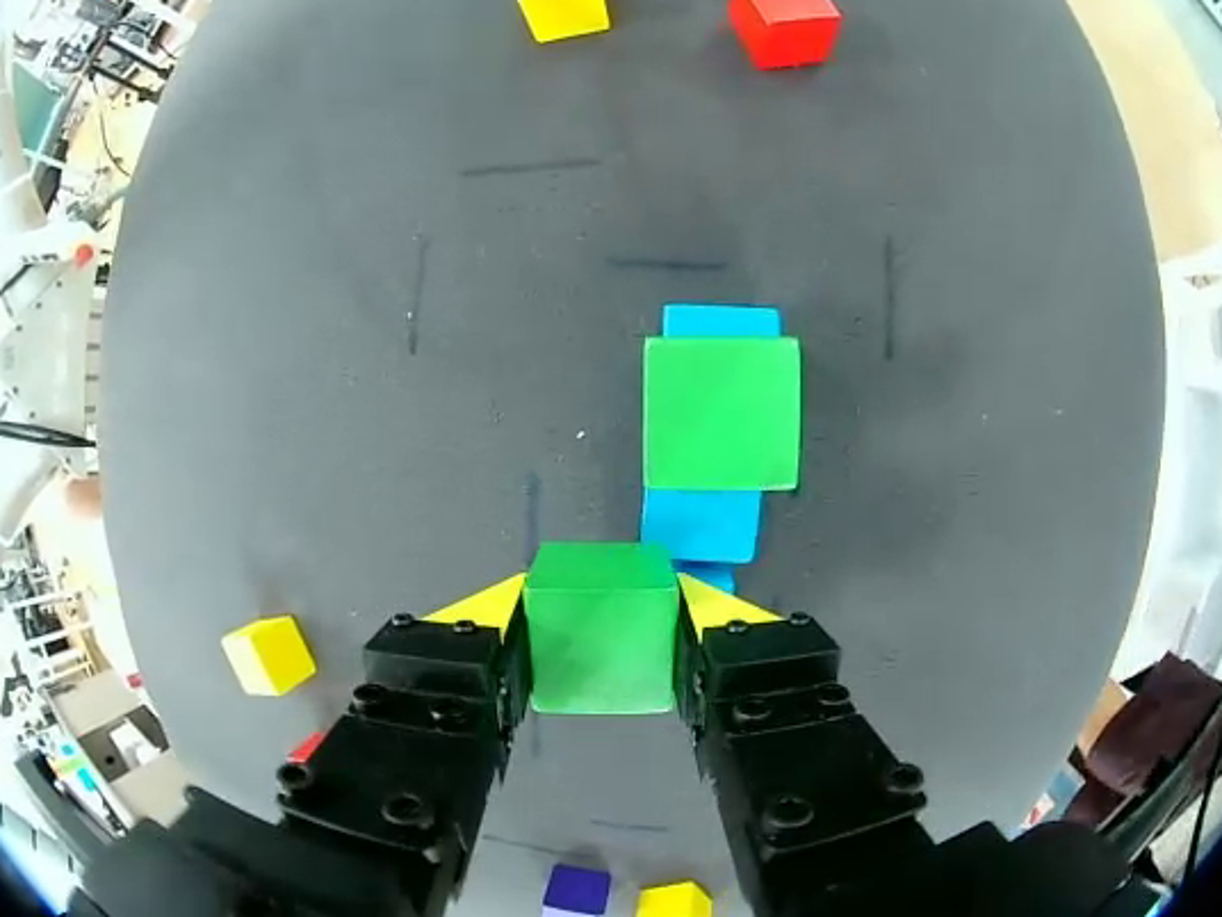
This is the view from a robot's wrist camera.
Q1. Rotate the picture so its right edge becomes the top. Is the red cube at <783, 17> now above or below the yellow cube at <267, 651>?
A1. above

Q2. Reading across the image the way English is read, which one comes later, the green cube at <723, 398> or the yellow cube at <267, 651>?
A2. the green cube

